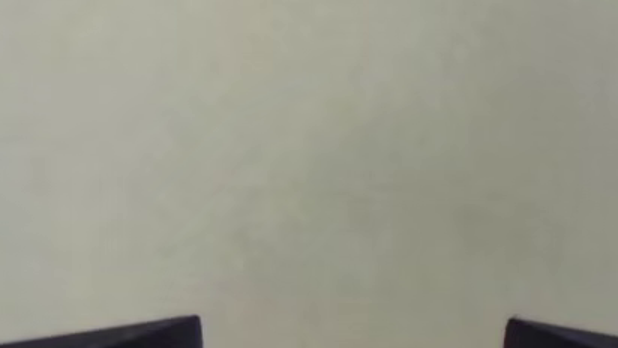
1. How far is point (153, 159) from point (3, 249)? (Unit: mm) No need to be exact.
Approx. 107 millimeters.
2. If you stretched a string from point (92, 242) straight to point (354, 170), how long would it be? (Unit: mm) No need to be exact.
Approx. 161 millimeters.
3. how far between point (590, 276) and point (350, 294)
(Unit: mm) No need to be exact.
Approx. 180 millimeters.
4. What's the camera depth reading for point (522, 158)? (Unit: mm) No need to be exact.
Approx. 337 millimeters.
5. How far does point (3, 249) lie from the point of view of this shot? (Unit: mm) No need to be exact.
Approx. 264 millimeters.
